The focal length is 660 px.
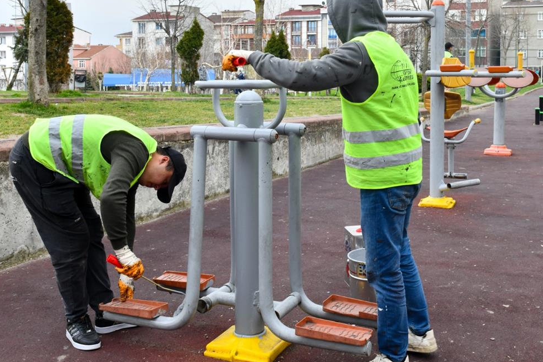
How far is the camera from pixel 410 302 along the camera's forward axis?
10.9ft

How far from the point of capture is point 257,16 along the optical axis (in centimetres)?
1799

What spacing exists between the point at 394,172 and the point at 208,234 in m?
3.35

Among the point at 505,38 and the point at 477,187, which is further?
the point at 505,38

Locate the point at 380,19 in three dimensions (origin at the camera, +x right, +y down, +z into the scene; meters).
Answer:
(0.52, -0.77, 3.10)

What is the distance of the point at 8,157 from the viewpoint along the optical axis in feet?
16.5

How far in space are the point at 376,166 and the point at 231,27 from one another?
74.5 m

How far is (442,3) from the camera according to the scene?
6.58 metres

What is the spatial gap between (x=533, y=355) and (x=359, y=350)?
97 centimetres

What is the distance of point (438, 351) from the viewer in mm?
3440

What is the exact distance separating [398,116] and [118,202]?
1.34 m

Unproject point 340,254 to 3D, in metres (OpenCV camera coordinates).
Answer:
(0.56, 0.60, 5.32)

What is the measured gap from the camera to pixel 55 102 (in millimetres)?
11555

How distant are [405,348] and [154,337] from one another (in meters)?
1.44

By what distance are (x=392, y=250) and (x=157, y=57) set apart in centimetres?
6891

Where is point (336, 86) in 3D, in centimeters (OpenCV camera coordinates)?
(30, -43, 297)

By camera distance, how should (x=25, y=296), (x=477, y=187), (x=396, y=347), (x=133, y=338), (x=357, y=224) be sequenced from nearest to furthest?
1. (x=396, y=347)
2. (x=133, y=338)
3. (x=25, y=296)
4. (x=357, y=224)
5. (x=477, y=187)

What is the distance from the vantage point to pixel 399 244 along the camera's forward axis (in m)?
3.06

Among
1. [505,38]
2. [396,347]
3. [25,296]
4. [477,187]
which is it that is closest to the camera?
[396,347]

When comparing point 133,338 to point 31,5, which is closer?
point 133,338

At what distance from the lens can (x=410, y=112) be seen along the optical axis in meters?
3.09

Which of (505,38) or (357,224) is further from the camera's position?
(505,38)

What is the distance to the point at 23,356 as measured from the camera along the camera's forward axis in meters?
3.53
